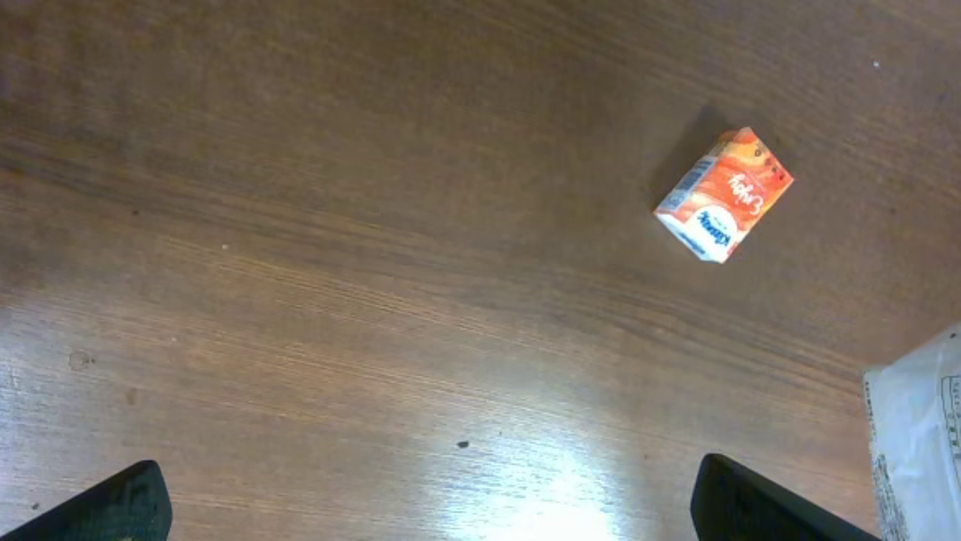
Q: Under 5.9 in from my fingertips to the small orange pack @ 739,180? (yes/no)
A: no
